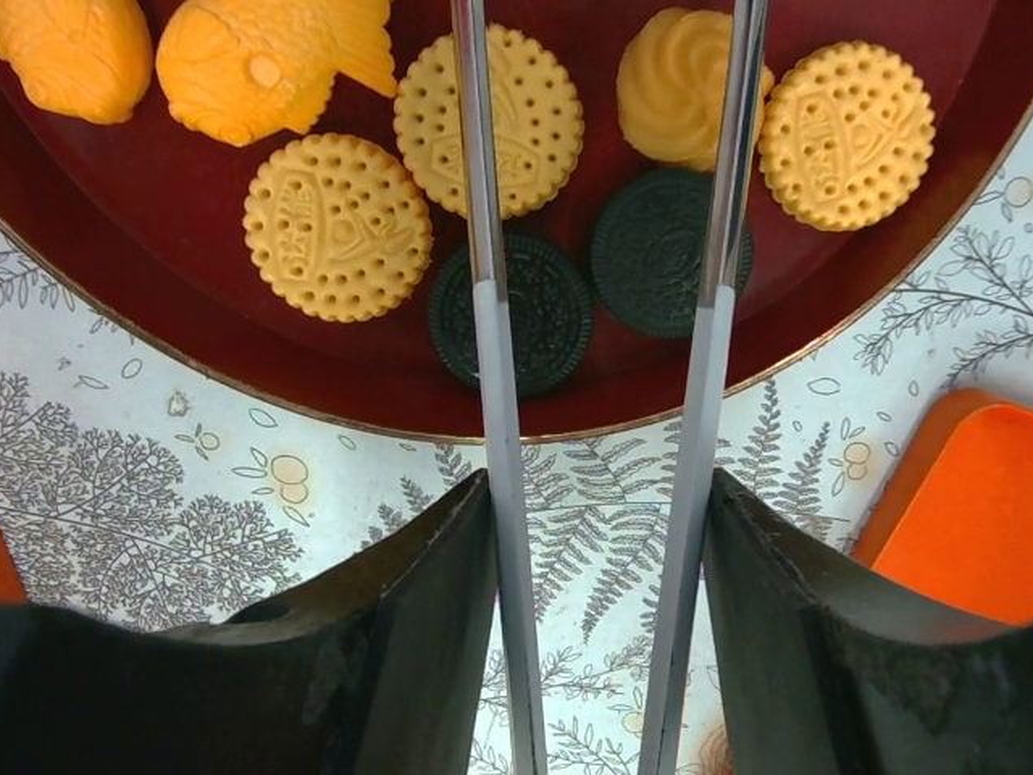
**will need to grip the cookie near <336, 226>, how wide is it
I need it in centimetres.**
4.7 cm.

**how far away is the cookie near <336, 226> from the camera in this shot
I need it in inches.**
7.1 in.

